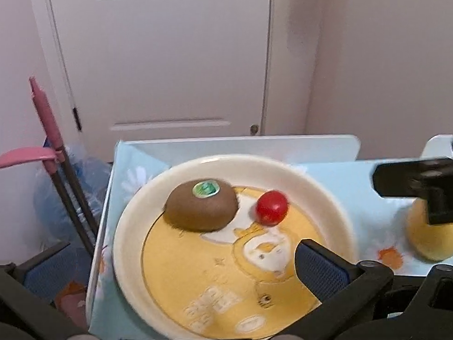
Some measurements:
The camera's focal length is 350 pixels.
**Question:** Depth-wise, the yellow fruit or the white door: which comes first? Tell me briefly.
**Answer:** Going with the yellow fruit.

**Question:** what depth is the cream plate at
Tell me briefly.
**Answer:** Maybe 341 millimetres.

**Question:** Distance from the brown kiwi at (202, 206) to the red cherry tomato at (272, 208)? Tell me briefly.
**Answer:** Looks like 64 millimetres.

**Question:** From where the camera stands, is the brown kiwi or the blue bag closer? Tell me briefly.
**Answer:** The brown kiwi, by the look of it.

**Question:** Work out whether the pink-handled broom or the red cherry tomato is the more distant one. Tell me briefly.
**Answer:** The pink-handled broom is further.

